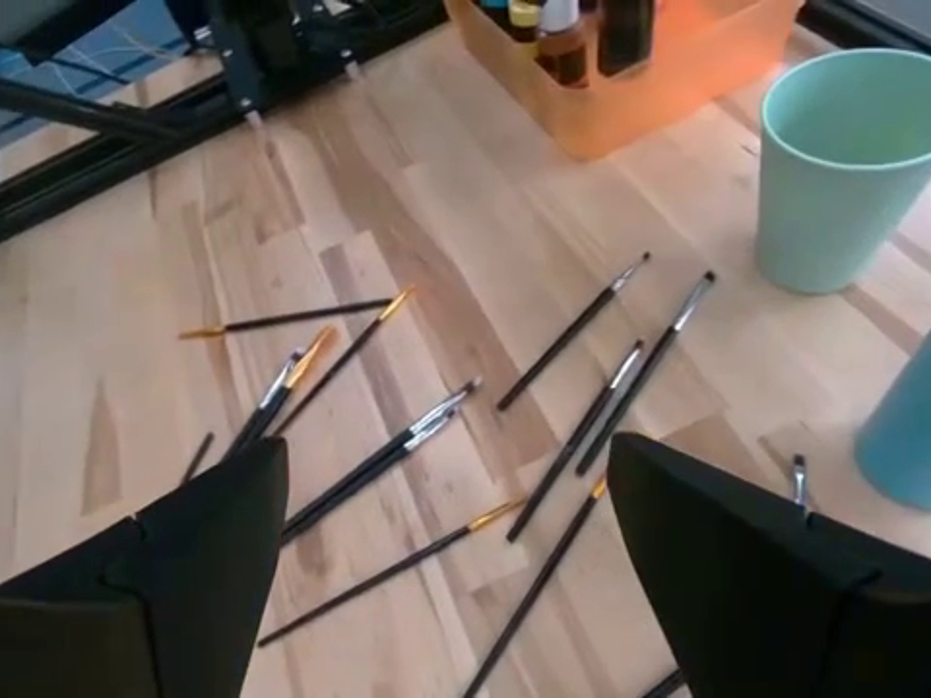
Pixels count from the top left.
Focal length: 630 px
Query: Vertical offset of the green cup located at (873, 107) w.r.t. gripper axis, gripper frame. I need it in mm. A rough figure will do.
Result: 59 mm up.
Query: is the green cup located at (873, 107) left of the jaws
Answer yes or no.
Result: No.
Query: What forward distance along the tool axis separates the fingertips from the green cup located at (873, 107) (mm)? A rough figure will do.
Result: 239 mm.
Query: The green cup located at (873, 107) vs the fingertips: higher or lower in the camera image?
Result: Higher.
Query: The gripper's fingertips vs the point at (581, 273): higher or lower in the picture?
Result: Lower.
